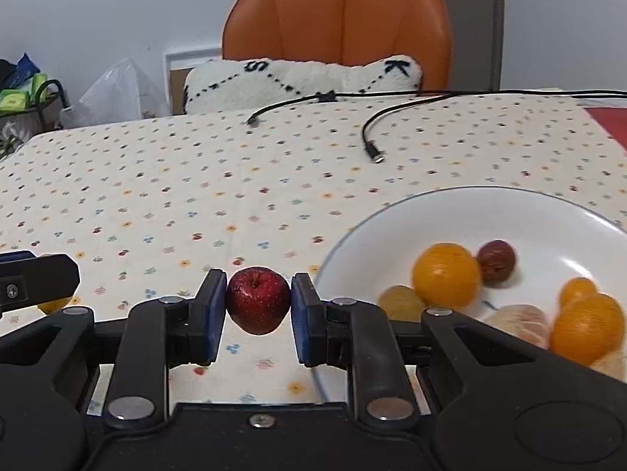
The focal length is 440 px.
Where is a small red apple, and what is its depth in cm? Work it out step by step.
Position in the image: (257, 295)
Edge pixels: (229, 280), (284, 317)
Span in pixels = sqrt((284 - 229)**2 + (317 - 280)**2) = 66 px
True span ~ 2.0 cm
Distance from the camera = focal length * true span / span in pixels = 440 * 2.0 / 66 = 13.3 cm
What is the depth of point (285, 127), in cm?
47.6
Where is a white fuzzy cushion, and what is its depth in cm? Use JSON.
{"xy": [224, 84], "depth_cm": 85.8}
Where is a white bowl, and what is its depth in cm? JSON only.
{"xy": [559, 239], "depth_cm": 23.0}
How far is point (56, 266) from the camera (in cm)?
16.2
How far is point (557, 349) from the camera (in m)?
0.164
